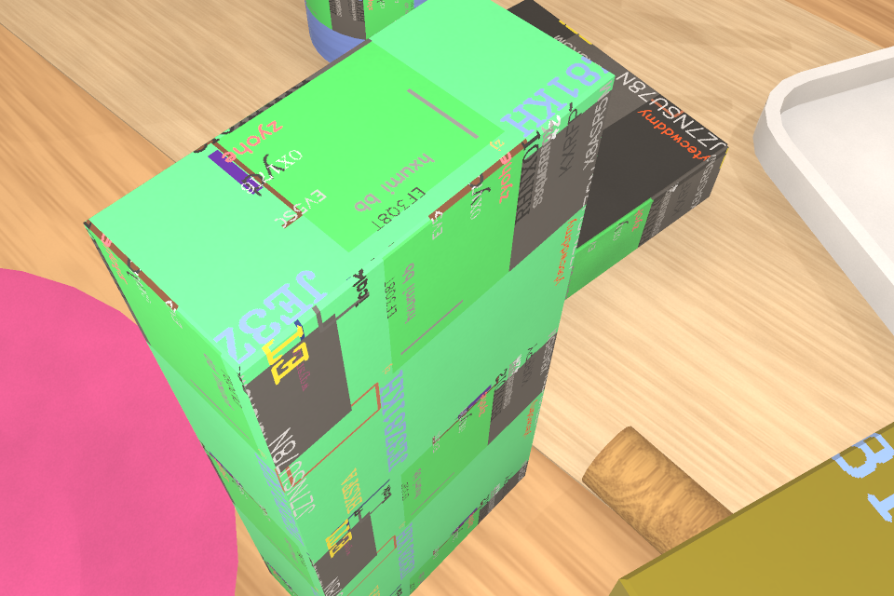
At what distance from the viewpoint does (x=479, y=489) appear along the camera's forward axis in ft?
0.858

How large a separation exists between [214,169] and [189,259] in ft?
0.059

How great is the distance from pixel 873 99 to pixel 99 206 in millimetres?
354

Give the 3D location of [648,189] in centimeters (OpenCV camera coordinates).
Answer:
(7.8, -4.2, 33.3)

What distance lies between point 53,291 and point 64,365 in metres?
0.029

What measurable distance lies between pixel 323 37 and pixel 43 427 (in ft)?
0.687

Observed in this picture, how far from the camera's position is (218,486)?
0.904ft

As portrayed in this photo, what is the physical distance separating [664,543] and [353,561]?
0.111 m

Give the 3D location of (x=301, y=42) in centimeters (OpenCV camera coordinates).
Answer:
(-7.2, -12.6, 42.6)

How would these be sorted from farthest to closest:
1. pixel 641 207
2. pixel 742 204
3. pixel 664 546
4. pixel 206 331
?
1. pixel 742 204
2. pixel 641 207
3. pixel 664 546
4. pixel 206 331

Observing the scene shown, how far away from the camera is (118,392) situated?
0.987 ft

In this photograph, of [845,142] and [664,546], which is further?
[845,142]

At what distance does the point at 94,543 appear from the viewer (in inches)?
11.06

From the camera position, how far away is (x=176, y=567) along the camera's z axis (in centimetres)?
26.7

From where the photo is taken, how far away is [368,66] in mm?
151

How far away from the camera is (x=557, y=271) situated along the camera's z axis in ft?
0.631

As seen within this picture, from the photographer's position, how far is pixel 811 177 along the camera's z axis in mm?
356

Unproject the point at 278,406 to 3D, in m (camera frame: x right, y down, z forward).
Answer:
(-0.026, 0.016, 0.131)

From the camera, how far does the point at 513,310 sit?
0.186 m

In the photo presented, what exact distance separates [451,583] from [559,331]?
105 mm

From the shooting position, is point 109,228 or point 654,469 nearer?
point 109,228

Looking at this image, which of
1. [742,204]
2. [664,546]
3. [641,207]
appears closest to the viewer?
[664,546]
